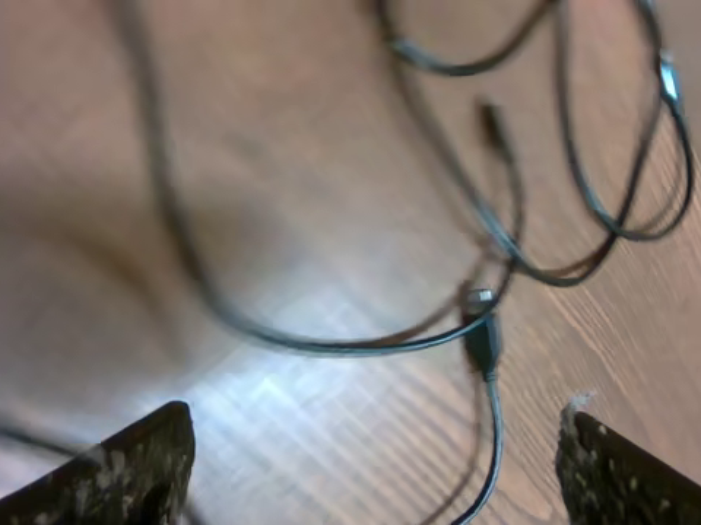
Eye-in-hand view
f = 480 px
Not the pixel distance, the real one: how far is the spot at [424, 464] from the spot at [529, 409]? Use a full sentence. Measured point to point, the spot at [424, 464] and the spot at [529, 409] are 0.073 meters apart.
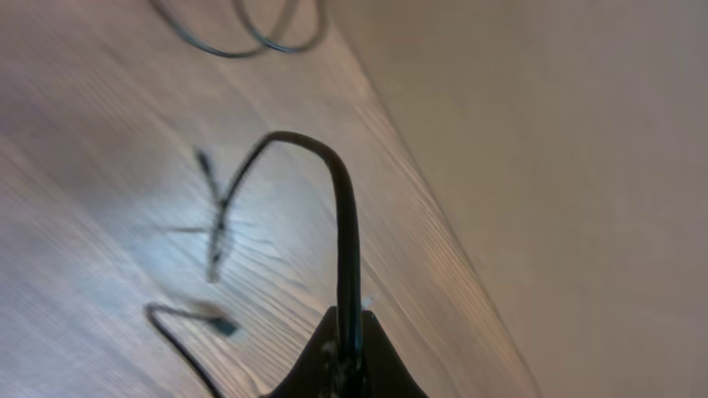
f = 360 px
Not the pixel distance, the real one: how far is the spot at [102, 310] from the spot at [59, 192]? Use a full sentence. Measured point to point, the spot at [102, 310] and the spot at [59, 192] are 0.124 meters apart.
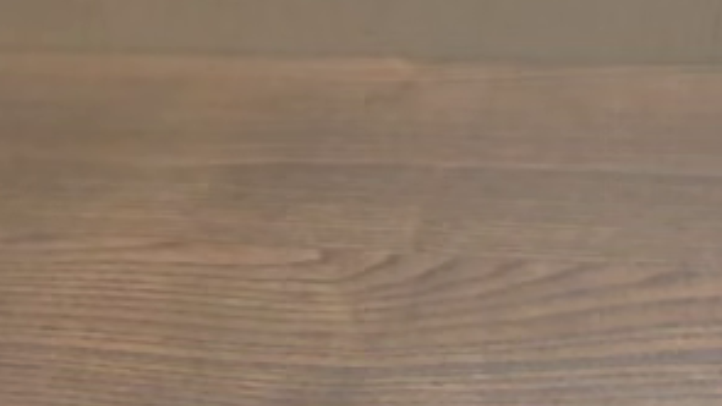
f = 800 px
Not the pixel distance, the real one: how far is the spot at [688, 125] from the spot at [586, 74]? Use a full sentence. Measured point to point, the spot at [688, 125] and the spot at [586, 74] are 0.096 meters apart.
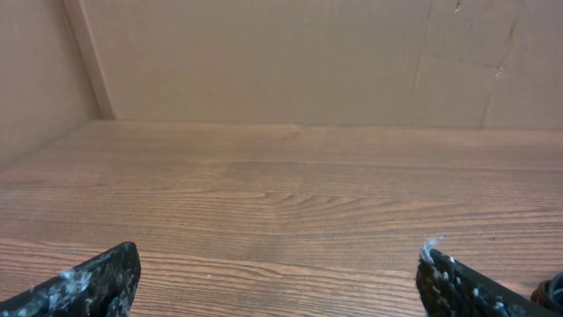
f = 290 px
Not the pixel distance, the real one: how far is the cardboard wall near [263, 61] from the spot at [409, 227]? Use a full sentence. Measured point to point, the cardboard wall near [263, 61] and the spot at [409, 227] are 0.411 meters apart.
